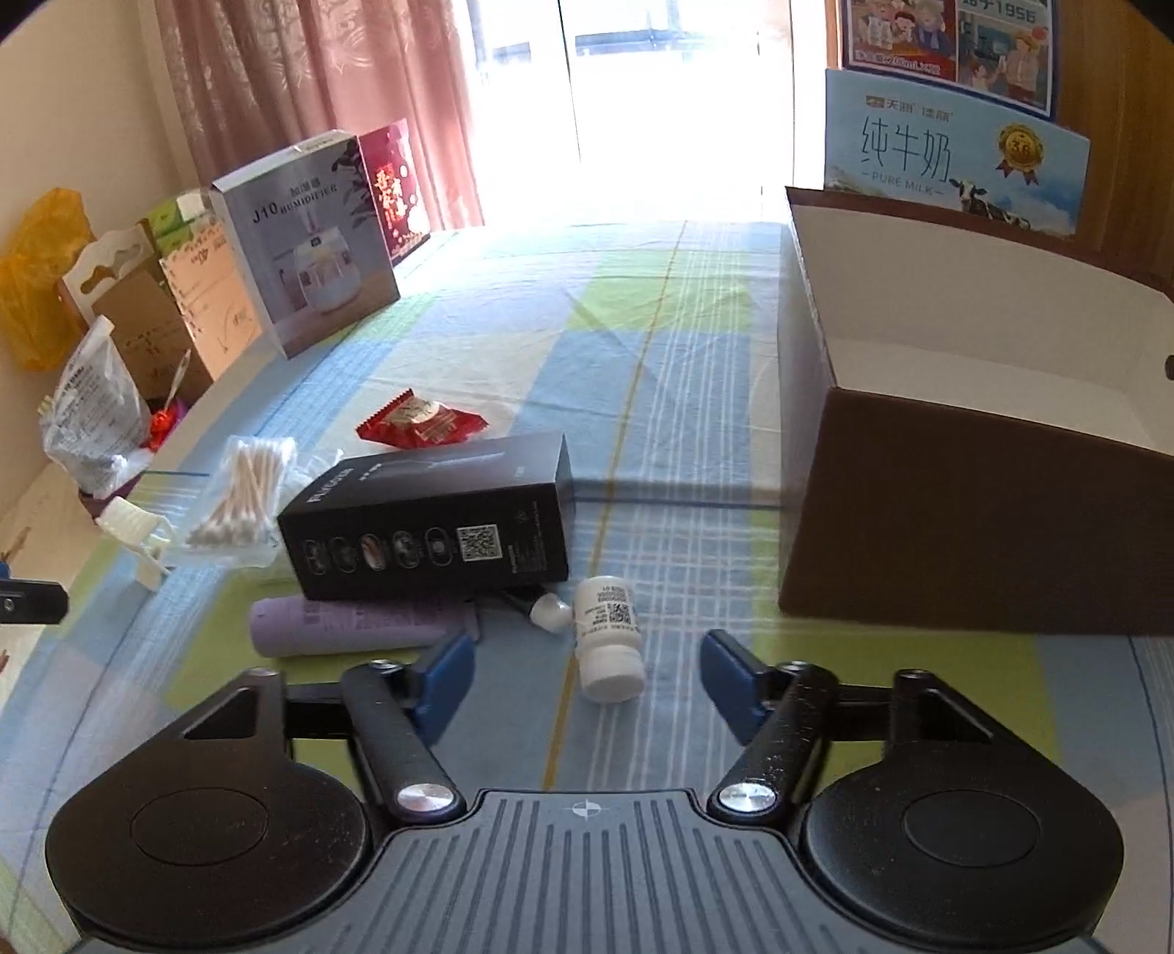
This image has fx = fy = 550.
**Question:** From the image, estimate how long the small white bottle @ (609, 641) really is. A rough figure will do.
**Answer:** 5cm

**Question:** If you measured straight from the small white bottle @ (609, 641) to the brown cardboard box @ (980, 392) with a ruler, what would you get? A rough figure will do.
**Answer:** 33cm

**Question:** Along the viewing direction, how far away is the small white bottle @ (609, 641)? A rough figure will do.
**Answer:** 21cm

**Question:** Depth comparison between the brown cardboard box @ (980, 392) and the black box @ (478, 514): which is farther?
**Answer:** The brown cardboard box

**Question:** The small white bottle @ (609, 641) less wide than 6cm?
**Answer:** Yes

